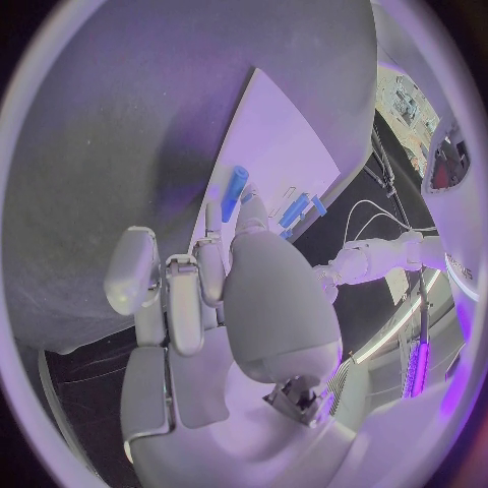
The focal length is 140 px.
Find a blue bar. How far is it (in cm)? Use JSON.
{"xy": [239, 175], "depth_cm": 10.5}
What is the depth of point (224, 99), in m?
0.066
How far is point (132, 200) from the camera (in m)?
0.080
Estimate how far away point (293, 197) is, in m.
0.200
